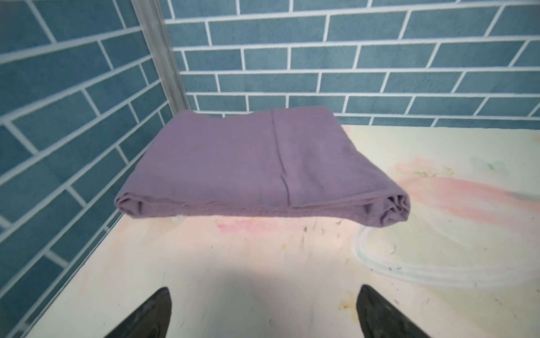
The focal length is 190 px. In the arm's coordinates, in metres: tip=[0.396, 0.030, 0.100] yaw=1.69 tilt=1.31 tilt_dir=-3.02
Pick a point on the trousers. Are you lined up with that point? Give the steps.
Trousers: at (248, 167)
Where the gripper would land if it went straight down: (268, 331)
Gap right in the picture ≈ -0.025 m
Gap up in the picture ≈ 0.170 m
Picture right, in the arm's axes = (cos(yaw), sin(yaw)) = (cos(1.69), sin(1.69)) = (-0.119, 0.993)
Picture up, in the arm's axes = (-sin(yaw), cos(yaw)) = (-0.993, -0.119)
Move = gap right × picture right + gap up × picture up = -0.025 × (-0.119, 0.993) + 0.170 × (-0.993, -0.119) = (-0.166, -0.045) m
New position = tip + move = (0.396, 0.030) + (-0.166, -0.045) = (0.230, -0.015) m
Distance to move = √((-0.166)² + (-0.045)²) = 0.172 m
Lined up (within 0.02 m)? 0.172 ≥ 0.02, so no
